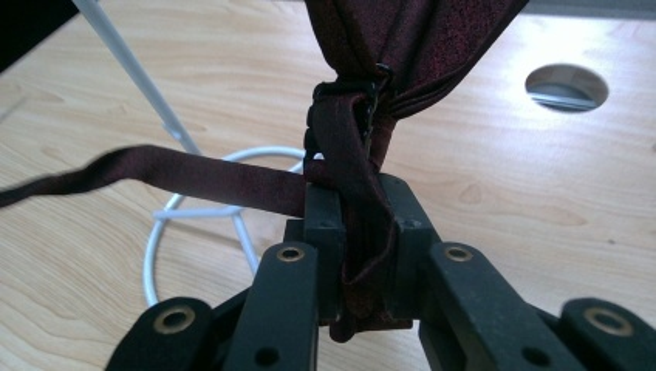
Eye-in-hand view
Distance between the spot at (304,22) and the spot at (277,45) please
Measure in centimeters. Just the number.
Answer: 4
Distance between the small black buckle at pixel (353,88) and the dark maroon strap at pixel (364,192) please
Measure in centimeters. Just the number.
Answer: 3
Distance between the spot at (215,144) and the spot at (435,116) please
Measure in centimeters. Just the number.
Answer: 16
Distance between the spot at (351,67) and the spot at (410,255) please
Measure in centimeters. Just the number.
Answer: 5
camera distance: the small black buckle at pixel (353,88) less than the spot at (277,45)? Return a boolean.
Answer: true
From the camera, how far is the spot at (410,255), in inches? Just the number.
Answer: 3
